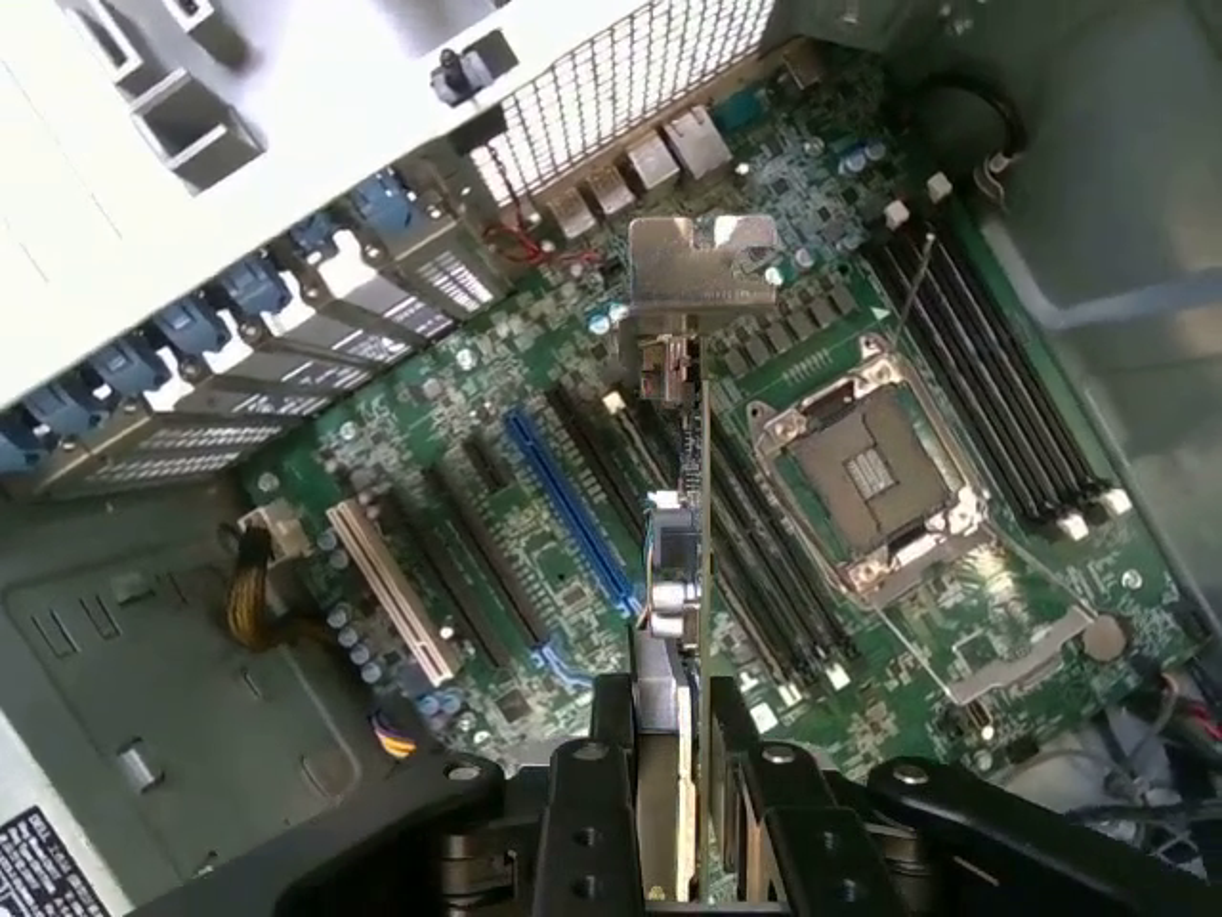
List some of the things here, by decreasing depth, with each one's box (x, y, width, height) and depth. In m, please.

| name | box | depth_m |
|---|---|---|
| green motherboard | [244, 59, 949, 717] | 0.319 |
| black ram slot | [617, 405, 200, 281] | 0.315 |
| cpu socket | [748, 336, 241, 272] | 0.315 |
| black ram slot | [710, 420, 147, 239] | 0.314 |
| black ram slot | [869, 243, 181, 277] | 0.313 |
| black ram slot | [546, 388, 99, 155] | 0.312 |
| black ram slot | [424, 468, 124, 180] | 0.312 |
| black ram slot | [382, 493, 130, 176] | 0.311 |
| black ram slot | [930, 245, 147, 261] | 0.310 |
| blue pcie slot | [504, 409, 132, 202] | 0.310 |
| black ram slot | [939, 227, 167, 270] | 0.308 |
| white pci slot | [327, 499, 133, 187] | 0.307 |
| black cable | [911, 71, 118, 88] | 0.261 |
| blue plastic clip | [286, 212, 52, 52] | 0.198 |
| blue plastic clip | [88, 334, 82, 63] | 0.196 |
| blue plastic clip | [21, 373, 88, 64] | 0.195 |
| blue plastic clip | [153, 290, 78, 67] | 0.194 |
| blue plastic clip | [216, 254, 76, 65] | 0.194 |
| blue plastic clip | [348, 168, 66, 69] | 0.191 |

